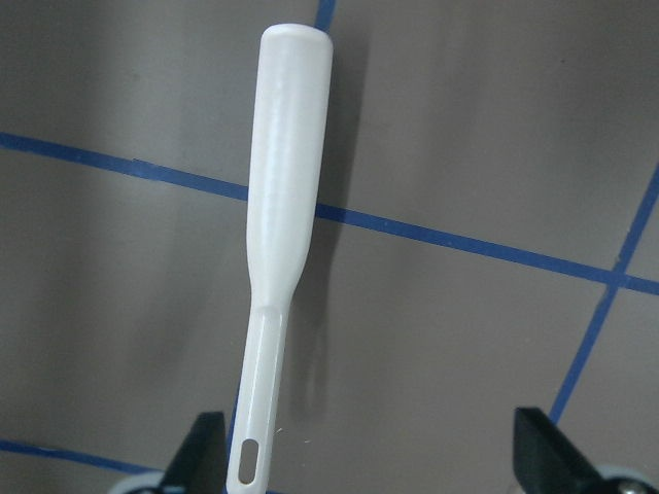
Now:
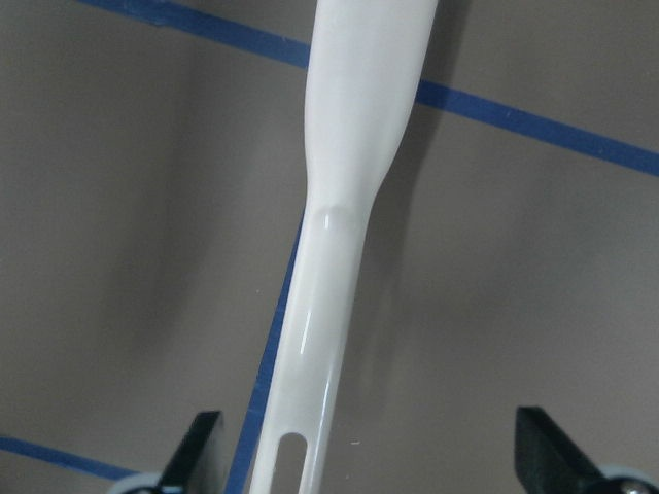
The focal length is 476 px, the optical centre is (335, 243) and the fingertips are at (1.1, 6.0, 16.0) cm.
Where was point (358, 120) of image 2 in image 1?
[277, 254]
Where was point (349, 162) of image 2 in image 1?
[274, 278]
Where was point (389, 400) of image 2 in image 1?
[328, 410]
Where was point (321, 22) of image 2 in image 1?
[252, 190]
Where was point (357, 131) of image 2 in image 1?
[277, 260]
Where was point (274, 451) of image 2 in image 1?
[239, 450]
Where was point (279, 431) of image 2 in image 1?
[241, 438]
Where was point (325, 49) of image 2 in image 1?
[256, 207]
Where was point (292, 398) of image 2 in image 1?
[248, 418]
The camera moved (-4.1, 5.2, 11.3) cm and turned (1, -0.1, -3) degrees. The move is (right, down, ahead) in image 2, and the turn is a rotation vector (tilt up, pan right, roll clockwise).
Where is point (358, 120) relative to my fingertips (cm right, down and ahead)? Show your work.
Match in image 1: (277, 254)
Lens distortion: small
Corrected for the turn = (277, 254) rotated by (-1, 0.1, 3) degrees = (277, 259)
Parallax in y = 259 - 120 = 139 px
Pixels from centre = 259 - 243 = 16 px
Depth = (focal length * move down - pixels from centre * move ahead) / parallax = (476 * 5.2 - 16 * 11.3) / 139 = (2475.2 - 180.8) / 139 = 2294.4 / 139 = 16.5 cm
Right of the camera = (x - centre x) * depth / focal length = (358 - 335) * 16.5 / 476 = 0.8 cm
Down from the camera = (y - centre y) * depth / focal length = (120 - 243) * 16.5 / 476 = -4.3 cm
Offset = (right, down, depth) - fingertips = (0.8, -4.3, 16.5) - (1.1, 6.0, 16.0) = (-0.3, -10.3, 0.5) cm
Between the fingers? no
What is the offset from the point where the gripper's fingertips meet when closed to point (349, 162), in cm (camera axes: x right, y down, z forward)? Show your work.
Match in image 1: (274, 278)
Lens distortion: small
Corrected for the turn = (274, 278) rotated by (-1, 0.1, 3) degrees = (273, 283)
Parallax in y = 283 - 162 = 121 px
Pixels from centre = 283 - 243 = 40 px
Depth = (focal length * move down - pixels from centre * move ahead) / parallax = (476 * 5.2 - 40 * 11.3) / 121 = (2475.2 - 452) / 121 = 2023.2 / 121 = 16.7 cm
Right of the camera = (x - centre x) * depth / focal length = (349 - 335) * 16.7 / 476 = 0.5 cm
Down from the camera = (y - centre y) * depth / focal length = (162 - 243) * 16.7 / 476 = -2.8 cm
Offset = (right, down, depth) - fingertips = (0.5, -2.8, 16.7) - (1.1, 6.0, 16.0) = (-0.6, -8.8, 0.7) cm
Between the fingers? no
